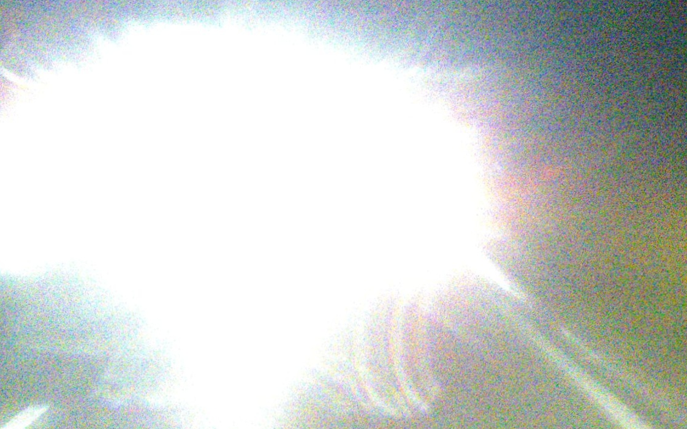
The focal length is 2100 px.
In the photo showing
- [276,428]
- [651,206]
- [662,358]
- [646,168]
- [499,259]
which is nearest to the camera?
[276,428]

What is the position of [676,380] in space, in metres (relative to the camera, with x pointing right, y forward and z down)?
(2.18, 13.70, 1.08)

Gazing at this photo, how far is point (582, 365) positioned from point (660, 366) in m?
1.18

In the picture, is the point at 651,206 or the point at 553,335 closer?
the point at 553,335

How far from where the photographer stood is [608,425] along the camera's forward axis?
12198 mm

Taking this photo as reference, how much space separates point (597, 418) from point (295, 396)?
2.20 m

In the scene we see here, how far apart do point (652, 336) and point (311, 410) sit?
4.29 meters

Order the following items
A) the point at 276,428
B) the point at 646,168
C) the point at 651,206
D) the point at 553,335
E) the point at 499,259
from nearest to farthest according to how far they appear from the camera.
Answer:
the point at 276,428 → the point at 553,335 → the point at 499,259 → the point at 651,206 → the point at 646,168

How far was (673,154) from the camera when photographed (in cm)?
3729

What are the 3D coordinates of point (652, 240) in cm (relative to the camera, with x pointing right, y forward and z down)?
(397, 2691, 33)

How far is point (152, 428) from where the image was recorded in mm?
11599

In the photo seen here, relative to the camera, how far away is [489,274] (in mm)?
27477

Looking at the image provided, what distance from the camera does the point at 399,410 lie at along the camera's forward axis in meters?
12.8

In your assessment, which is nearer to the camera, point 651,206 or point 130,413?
point 130,413

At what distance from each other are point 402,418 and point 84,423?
6.00 feet

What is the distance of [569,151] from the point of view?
6115 cm

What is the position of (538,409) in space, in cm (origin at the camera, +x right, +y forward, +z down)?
(121, 1297, 119)

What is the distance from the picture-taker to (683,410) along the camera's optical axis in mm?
12675

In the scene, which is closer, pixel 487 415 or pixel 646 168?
pixel 487 415

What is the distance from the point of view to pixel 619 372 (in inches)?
585

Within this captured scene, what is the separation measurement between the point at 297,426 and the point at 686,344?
3.94 meters

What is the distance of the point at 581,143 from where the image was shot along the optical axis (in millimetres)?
61174

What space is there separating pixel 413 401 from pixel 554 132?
4946 centimetres
